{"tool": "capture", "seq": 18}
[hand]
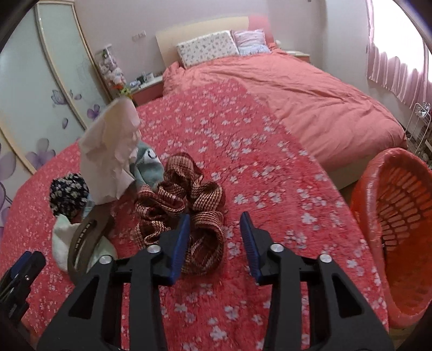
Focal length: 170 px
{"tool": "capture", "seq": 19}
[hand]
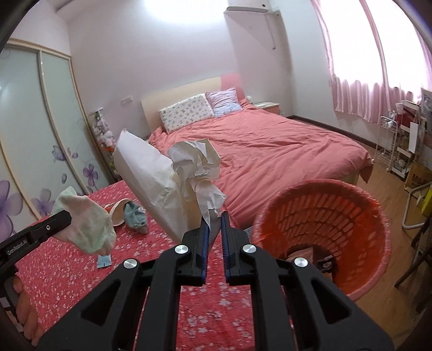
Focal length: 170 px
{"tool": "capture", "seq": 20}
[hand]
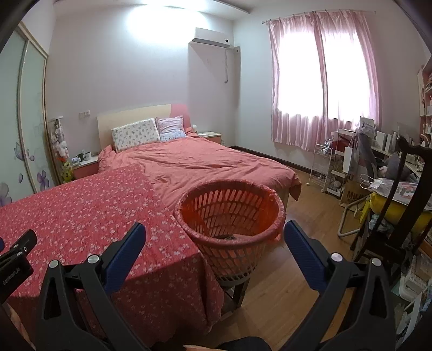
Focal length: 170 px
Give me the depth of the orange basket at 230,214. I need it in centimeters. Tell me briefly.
Somewhere near 56.2 cm.
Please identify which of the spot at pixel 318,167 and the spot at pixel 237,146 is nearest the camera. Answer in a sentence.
The closer one is the spot at pixel 318,167.
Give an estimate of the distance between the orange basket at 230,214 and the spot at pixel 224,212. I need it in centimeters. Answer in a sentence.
The distance is about 1.7 cm.
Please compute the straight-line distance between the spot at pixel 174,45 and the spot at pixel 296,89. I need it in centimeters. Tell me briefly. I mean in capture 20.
Around 213.4 cm, point to point.
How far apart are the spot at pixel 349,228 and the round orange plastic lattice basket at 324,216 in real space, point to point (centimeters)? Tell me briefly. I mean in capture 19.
Best guess: 8.0 cm.
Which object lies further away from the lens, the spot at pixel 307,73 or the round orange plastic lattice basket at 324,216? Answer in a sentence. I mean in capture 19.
The spot at pixel 307,73 is deeper.
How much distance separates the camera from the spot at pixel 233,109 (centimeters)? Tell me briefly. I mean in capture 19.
Maybe 214.0 cm.
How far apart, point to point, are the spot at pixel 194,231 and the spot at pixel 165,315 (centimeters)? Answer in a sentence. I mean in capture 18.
My estimate is 7.9 cm.
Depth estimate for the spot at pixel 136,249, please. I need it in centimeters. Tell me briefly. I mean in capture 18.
Approximately 13.7 cm.
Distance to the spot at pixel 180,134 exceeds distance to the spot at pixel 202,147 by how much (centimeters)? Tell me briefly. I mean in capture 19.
169.8 cm farther.
